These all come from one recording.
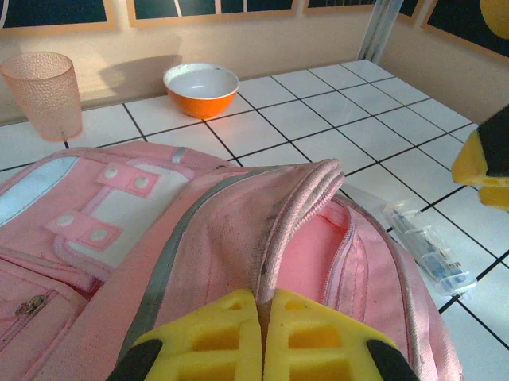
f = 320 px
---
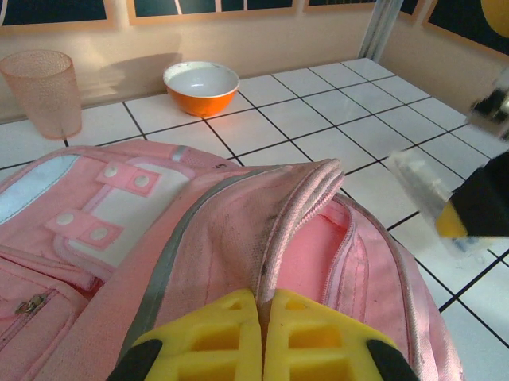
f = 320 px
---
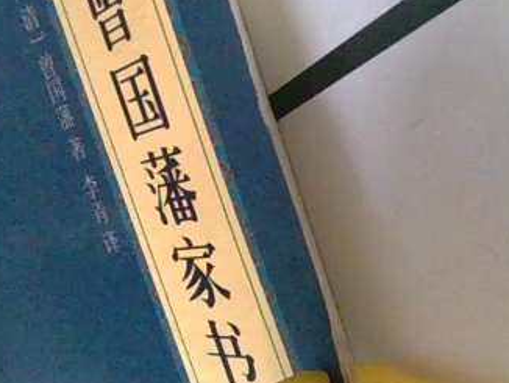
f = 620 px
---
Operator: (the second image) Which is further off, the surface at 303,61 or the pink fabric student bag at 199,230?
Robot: The surface at 303,61
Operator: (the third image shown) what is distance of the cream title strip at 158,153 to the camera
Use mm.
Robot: Approximately 105 millimetres
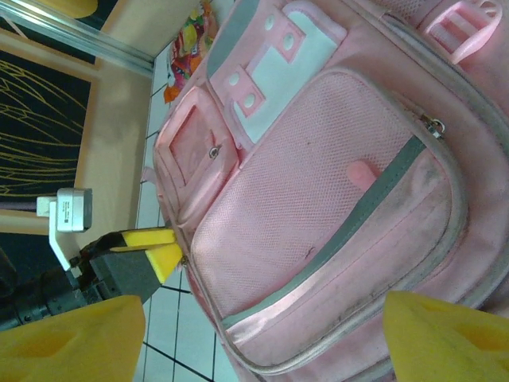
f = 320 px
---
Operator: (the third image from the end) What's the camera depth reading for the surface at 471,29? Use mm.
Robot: Approximately 630 millimetres
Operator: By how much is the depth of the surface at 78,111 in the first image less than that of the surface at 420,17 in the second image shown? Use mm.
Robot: 270 millimetres
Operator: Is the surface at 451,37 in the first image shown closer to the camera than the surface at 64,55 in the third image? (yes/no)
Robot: No
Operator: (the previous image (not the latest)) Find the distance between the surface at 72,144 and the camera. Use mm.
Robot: Approximately 120 millimetres
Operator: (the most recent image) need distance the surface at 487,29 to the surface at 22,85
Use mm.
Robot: Approximately 756 millimetres
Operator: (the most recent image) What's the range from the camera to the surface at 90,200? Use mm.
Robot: Approximately 314 millimetres
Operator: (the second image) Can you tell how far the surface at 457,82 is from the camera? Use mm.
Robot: Approximately 672 millimetres
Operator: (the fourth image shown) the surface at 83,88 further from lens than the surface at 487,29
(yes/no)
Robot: Yes
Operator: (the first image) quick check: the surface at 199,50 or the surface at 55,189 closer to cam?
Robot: The surface at 55,189
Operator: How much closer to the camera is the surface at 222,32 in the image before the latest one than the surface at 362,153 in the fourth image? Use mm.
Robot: 100 millimetres
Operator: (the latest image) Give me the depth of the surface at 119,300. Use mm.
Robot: Approximately 85 millimetres
